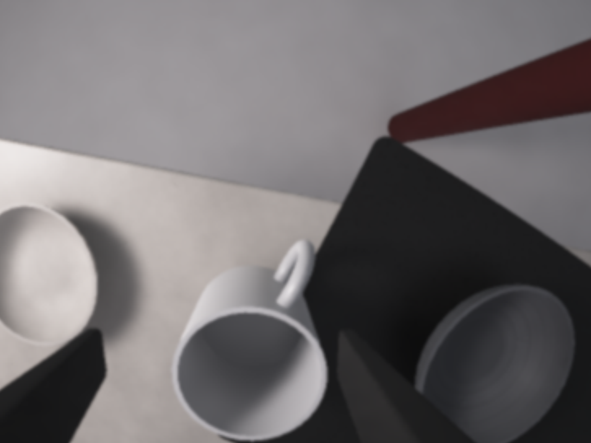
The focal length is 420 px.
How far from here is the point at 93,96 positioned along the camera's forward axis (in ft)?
3.65

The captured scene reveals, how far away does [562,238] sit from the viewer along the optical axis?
4.233ft

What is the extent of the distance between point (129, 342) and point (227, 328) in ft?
0.28

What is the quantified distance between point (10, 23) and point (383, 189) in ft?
4.50

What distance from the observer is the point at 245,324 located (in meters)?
0.32

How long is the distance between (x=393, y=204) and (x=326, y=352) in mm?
129

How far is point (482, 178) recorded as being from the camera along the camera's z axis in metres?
1.24

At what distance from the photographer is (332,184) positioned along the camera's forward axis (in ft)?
3.94

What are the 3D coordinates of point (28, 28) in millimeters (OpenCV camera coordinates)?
(-846, -604, 1060)

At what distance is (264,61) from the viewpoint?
44.93 inches

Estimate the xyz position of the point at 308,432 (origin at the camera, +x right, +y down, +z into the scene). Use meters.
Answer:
(0.013, 0.184, 0.341)

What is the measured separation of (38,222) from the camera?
293mm

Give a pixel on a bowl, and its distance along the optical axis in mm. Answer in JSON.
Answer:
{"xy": [36, 274], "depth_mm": 302}

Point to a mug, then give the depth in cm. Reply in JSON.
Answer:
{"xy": [253, 350], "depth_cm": 32.3}

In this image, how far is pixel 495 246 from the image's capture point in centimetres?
33.4
